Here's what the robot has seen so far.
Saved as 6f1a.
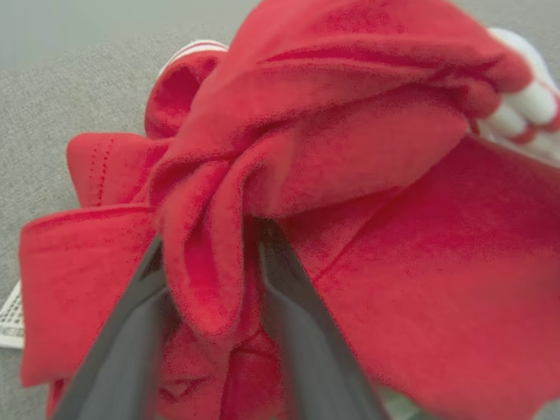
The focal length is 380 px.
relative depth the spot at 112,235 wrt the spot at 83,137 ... -1.4 inches
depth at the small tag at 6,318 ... 4.6 inches
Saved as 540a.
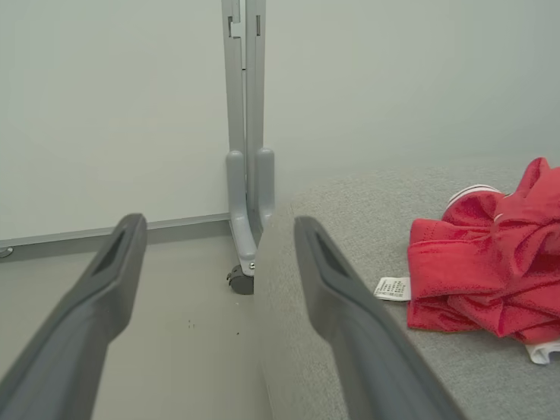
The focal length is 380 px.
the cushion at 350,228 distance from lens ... 15.5 inches
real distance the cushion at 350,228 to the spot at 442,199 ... 3.9 inches
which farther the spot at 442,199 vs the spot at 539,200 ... the spot at 442,199
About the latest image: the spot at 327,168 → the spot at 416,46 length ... 11.5 inches
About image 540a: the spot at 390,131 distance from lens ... 34.2 inches
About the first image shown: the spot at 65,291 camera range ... 3.5 inches
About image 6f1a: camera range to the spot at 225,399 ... 3.4 inches
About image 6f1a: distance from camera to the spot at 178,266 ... 2.8 inches
